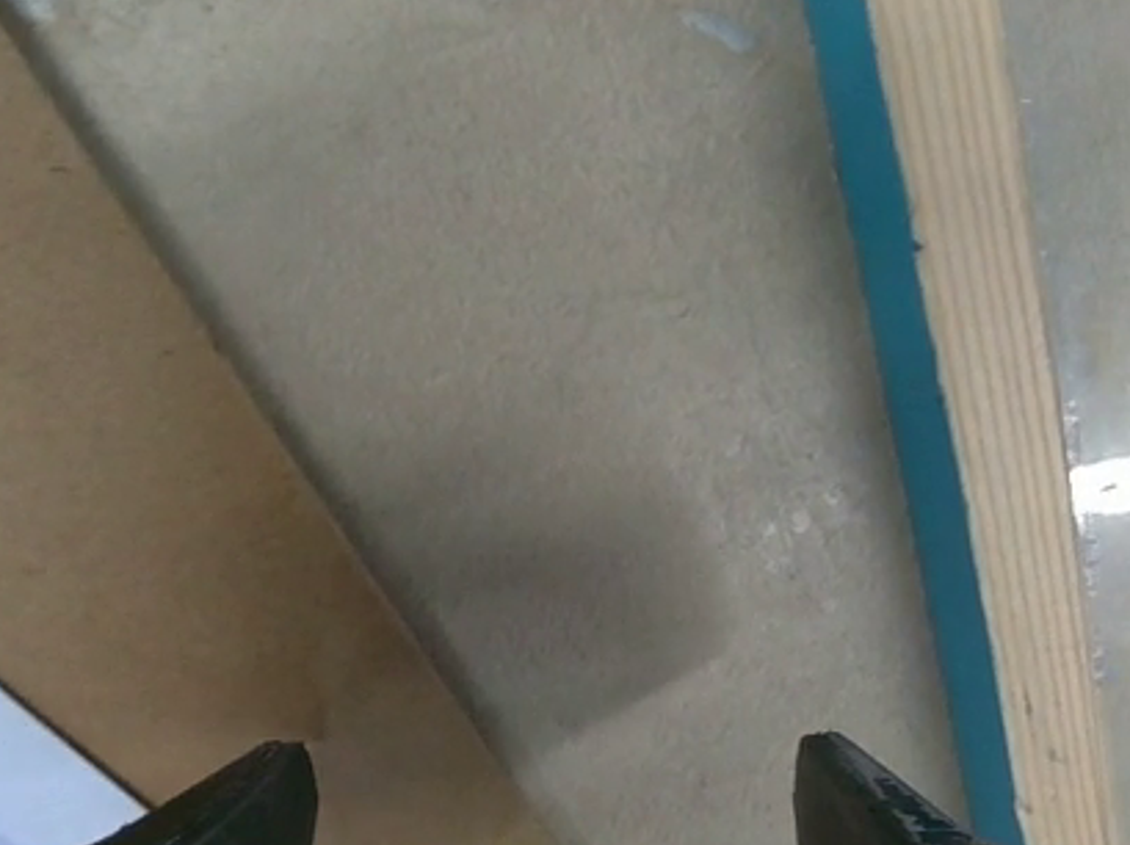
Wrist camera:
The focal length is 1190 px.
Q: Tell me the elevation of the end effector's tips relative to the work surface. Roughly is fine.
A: 20 mm.
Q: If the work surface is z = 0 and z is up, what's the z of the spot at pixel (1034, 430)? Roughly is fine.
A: 18 mm.
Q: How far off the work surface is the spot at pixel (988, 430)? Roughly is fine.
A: 18 mm.
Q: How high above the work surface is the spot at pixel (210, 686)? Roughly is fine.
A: 0 mm.
